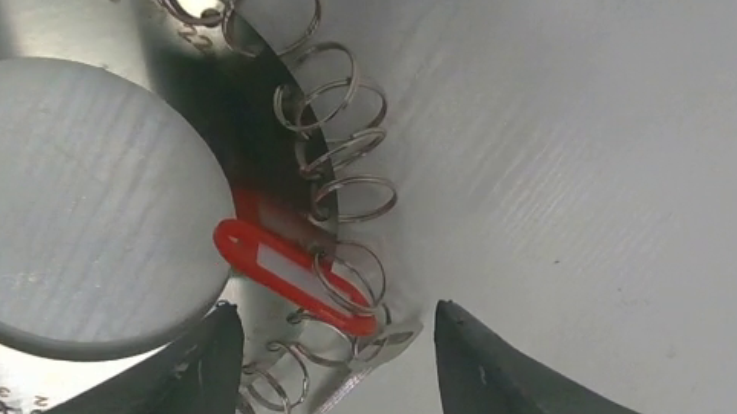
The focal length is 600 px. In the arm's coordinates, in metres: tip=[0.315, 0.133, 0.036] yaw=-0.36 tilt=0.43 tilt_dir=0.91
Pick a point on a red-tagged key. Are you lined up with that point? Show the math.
Red-tagged key: pixel (274, 261)
Spot straight below the gripper: (328, 273)
Offset right in the picture ≈ -0.015 m
Offset up in the picture ≈ 0.006 m
Picture right, in the arm's axes = (cos(yaw), sin(yaw)) = (cos(-0.36), sin(-0.36)) = (0.936, -0.352)
Picture up, in the arm's axes = (-sin(yaw), cos(yaw)) = (0.352, 0.936)
Move = offset right × picture right + offset up × picture up = -0.015 × (0.936, -0.352) + 0.006 × (0.352, 0.936) = (-0.012, 0.011) m
Goal = tip + move = (0.315, 0.133) + (-0.012, 0.011) = (0.303, 0.144) m
Length of the move = √((-0.012)² + 0.011²) = 0.016 m
Lined up (within 0.02 m)? 0.016 < 0.02, so yes
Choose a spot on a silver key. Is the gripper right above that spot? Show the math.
Silver key: pixel (396, 338)
Spot straight below the gripper: (328, 273)
Offset right in the picture ≈ 0.021 m
Offset up in the picture ≈ -0.027 m
Picture right, in the arm's axes = (cos(yaw), sin(yaw)) = (cos(-0.36), sin(-0.36)) = (0.936, -0.352)
Picture up, in the arm's axes = (-sin(yaw), cos(yaw)) = (0.352, 0.936)
Move = offset right × picture right + offset up × picture up = 0.021 × (0.936, -0.352) + (-0.027) × (0.352, 0.936) = (0.010, -0.033) m
Goal = tip + move = (0.315, 0.133) + (0.010, -0.033) = (0.325, 0.100) m
Length of the move = √(0.010² + (-0.033)²) = 0.034 m
Lined up (within 0.02 m)? 0.034 ≥ 0.02, so no
